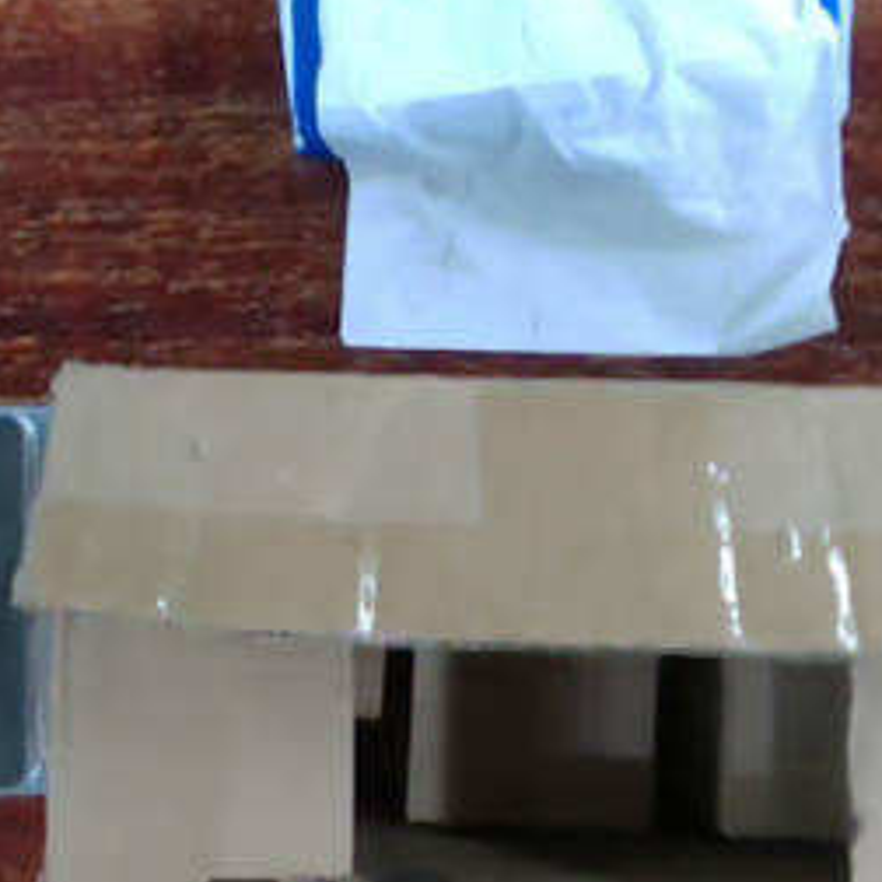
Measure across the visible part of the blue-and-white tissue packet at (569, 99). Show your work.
Actual span ~ 14.1 cm
Edges: (292, 99), (845, 99)
Apparent span = 845 - 292 = 553 px
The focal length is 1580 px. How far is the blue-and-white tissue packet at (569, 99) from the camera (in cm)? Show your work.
Depth = focal length * actual span / apparent span = 1580 * 14.1 / 553 = 40.3 cm
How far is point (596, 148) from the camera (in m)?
0.410
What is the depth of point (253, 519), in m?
0.291
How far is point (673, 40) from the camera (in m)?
0.398
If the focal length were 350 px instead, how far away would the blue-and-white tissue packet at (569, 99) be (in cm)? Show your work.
Depth = focal length * actual span / apparent span = 350 * 14.1 / 553 = 8.9 cm
